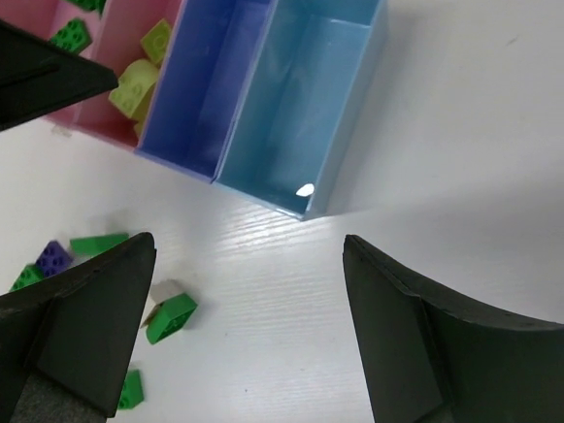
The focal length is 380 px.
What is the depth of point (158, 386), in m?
0.378
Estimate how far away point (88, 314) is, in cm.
9.6
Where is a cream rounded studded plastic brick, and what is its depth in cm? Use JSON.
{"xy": [131, 97], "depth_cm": 33.2}
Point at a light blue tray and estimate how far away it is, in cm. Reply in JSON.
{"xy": [323, 42], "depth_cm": 32.7}
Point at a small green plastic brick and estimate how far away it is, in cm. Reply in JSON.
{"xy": [174, 312], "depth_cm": 33.4}
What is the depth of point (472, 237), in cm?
28.9
